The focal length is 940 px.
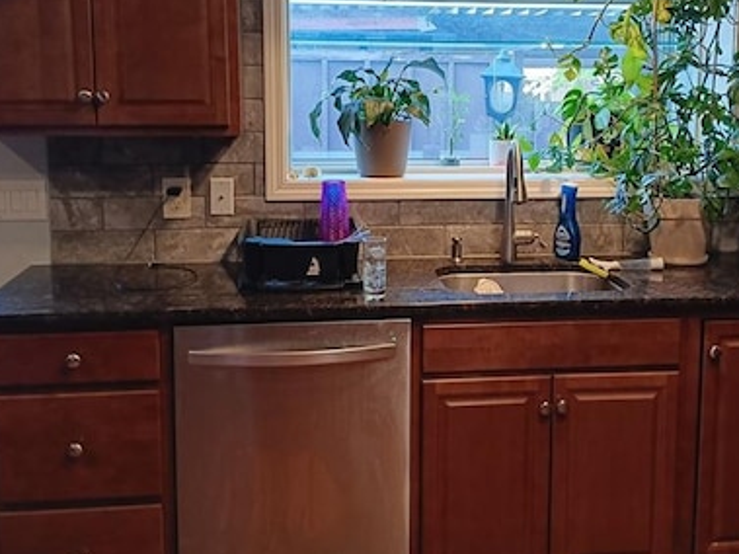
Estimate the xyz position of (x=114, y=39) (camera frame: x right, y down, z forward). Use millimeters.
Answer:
(-692, -644, 2549)

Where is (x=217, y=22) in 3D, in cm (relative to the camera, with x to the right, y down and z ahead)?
(-42, -70, 256)

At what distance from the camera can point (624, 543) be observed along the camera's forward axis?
2633mm

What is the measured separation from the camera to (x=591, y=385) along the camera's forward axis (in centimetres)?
254

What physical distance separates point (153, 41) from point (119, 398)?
0.95m

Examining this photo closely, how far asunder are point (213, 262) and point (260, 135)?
423 millimetres

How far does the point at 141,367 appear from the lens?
244 centimetres

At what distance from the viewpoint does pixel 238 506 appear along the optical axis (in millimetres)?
2525

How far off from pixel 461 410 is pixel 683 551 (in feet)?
2.53

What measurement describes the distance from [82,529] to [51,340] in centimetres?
50

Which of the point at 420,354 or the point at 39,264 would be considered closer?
the point at 420,354

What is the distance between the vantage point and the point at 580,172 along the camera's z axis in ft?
10.4

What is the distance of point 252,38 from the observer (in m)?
2.88

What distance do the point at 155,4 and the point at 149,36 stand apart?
0.28 ft

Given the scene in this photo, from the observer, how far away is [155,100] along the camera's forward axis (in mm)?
2594

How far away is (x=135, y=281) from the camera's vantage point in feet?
8.89

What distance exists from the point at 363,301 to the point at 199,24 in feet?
2.90

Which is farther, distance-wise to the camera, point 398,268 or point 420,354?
point 398,268

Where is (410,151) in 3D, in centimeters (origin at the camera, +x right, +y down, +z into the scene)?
(14, -44, 324)

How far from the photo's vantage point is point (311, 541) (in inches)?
101
